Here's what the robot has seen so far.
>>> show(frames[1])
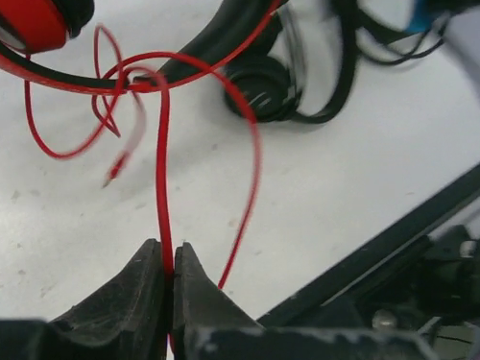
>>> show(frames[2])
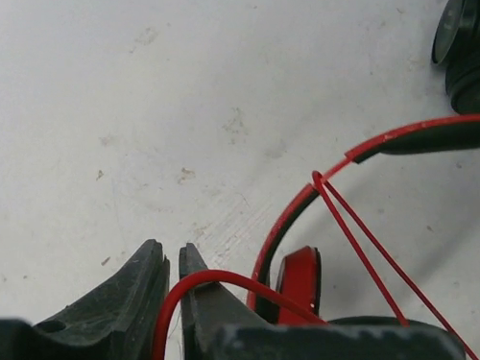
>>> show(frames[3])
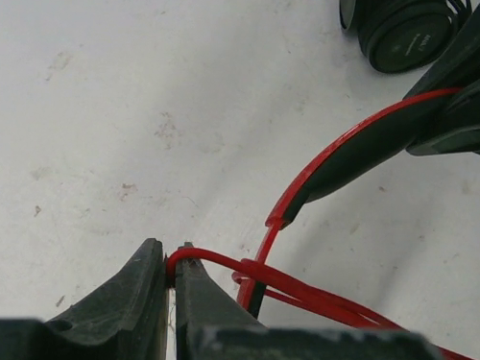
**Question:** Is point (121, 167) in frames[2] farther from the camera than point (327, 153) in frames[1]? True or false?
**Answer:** false

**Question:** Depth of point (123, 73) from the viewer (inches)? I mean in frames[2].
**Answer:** 18

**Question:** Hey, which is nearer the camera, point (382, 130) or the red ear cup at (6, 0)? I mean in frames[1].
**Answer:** red ear cup at (6, 0)

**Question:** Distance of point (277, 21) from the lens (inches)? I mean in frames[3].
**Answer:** 16

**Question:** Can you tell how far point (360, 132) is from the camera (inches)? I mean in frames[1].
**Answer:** 21

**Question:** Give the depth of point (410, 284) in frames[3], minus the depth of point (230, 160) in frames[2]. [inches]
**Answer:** -2

